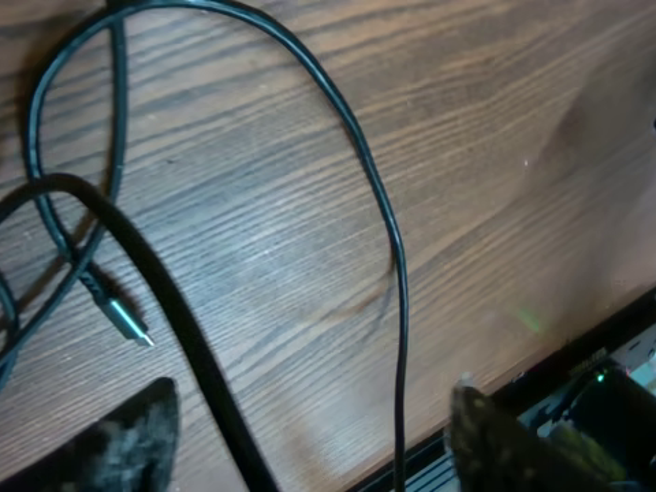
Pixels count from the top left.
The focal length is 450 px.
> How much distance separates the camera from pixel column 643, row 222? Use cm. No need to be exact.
about 36 cm
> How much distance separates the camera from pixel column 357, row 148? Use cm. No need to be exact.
about 20 cm
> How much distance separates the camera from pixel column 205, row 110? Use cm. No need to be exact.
about 16 cm
